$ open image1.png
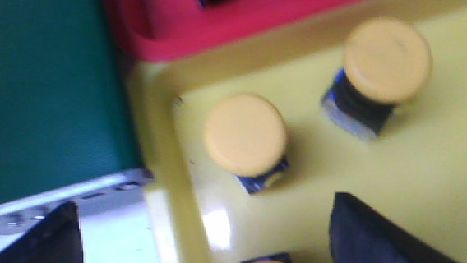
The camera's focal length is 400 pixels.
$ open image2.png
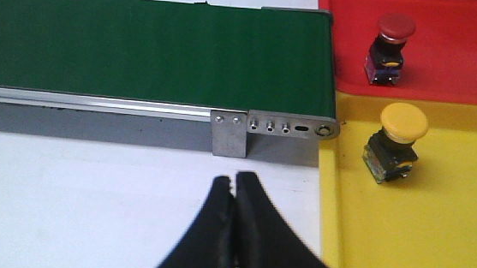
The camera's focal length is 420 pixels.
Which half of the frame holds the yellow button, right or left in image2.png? Right
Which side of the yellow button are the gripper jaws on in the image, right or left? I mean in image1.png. Left
